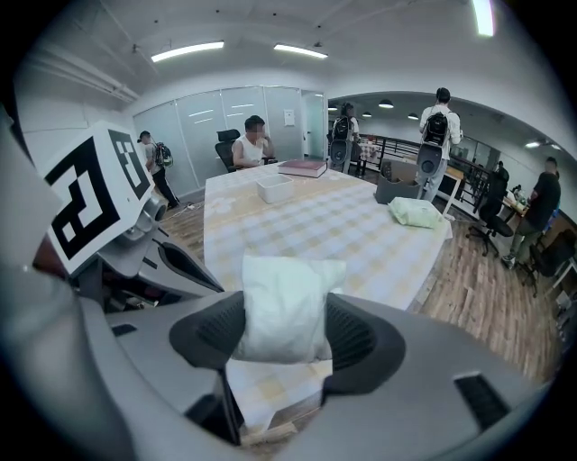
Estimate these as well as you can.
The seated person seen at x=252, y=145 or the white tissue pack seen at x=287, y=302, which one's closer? the white tissue pack
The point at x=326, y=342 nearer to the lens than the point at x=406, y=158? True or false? true
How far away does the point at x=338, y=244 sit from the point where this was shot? 12.7 inches
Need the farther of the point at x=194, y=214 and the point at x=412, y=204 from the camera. the point at x=194, y=214
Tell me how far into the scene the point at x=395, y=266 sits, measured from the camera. 9.8 inches
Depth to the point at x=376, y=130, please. 132.1 inches
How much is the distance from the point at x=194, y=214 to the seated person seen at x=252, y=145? 63.6 inches
